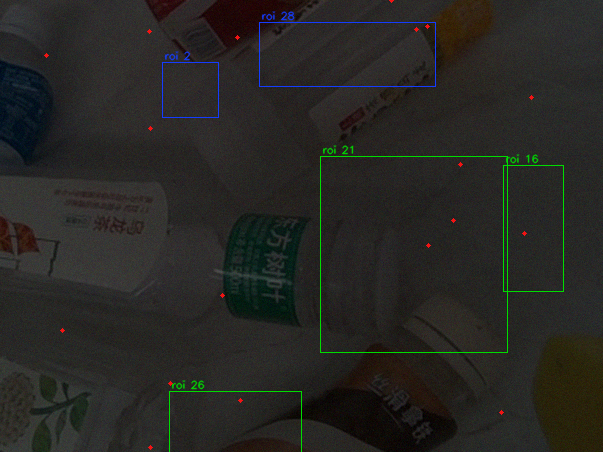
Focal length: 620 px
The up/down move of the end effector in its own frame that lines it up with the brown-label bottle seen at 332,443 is 92mm down.
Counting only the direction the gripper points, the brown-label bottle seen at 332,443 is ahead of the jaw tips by 58mm.
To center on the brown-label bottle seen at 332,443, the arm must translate right.
